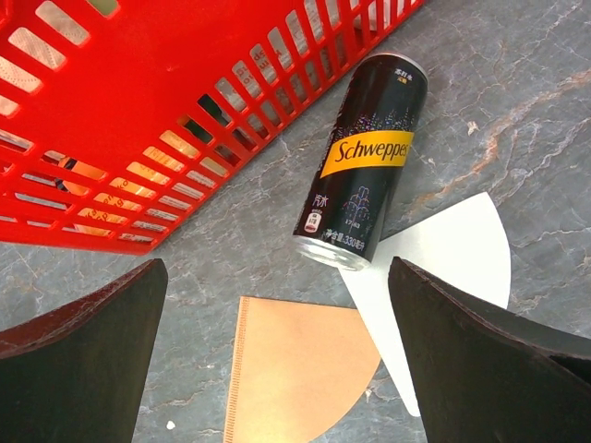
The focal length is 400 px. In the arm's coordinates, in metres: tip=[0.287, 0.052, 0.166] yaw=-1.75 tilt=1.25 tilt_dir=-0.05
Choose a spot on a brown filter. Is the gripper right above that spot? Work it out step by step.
Brown filter: at (298, 369)
Where the gripper would land: (355, 312)
Gap right in the picture ≈ -0.045 m
Gap up in the picture ≈ -0.040 m
Picture right, in the arm's axes = (cos(yaw), sin(yaw)) = (cos(-1.75), sin(-1.75)) = (-0.178, -0.984)
Picture up, in the arm's axes = (-sin(yaw), cos(yaw)) = (0.984, -0.178)
Move = gap right × picture right + gap up × picture up = -0.045 × (-0.178, -0.984) + (-0.040) × (0.984, -0.178) = (-0.031, 0.051) m
Target = tip + move = (0.287, 0.052) + (-0.031, 0.051) = (0.256, 0.103) m
Distance to move = √((-0.031)² + 0.051²) = 0.060 m
Lined up (within 0.02 m)? 0.060 ≥ 0.02, so no
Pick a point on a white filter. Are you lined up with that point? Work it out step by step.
White filter: at (446, 268)
Where the gripper would land: (355, 312)
Gap right in the picture ≈ 0.064 m
Gap up in the picture ≈ 0.027 m
Picture right, in the arm's axes = (cos(yaw), sin(yaw)) = (cos(-1.75), sin(-1.75)) = (-0.178, -0.984)
Picture up, in the arm's axes = (-sin(yaw), cos(yaw)) = (0.984, -0.178)
Move = gap right × picture right + gap up × picture up = 0.064 × (-0.178, -0.984) + 0.027 × (0.984, -0.178) = (0.015, -0.068) m
Target = tip + move = (0.287, 0.052) + (0.015, -0.068) = (0.302, -0.016) m
Distance to move = √(0.015² + (-0.068)²) = 0.070 m
Lined up (within 0.02 m)? 0.070 ≥ 0.02, so no
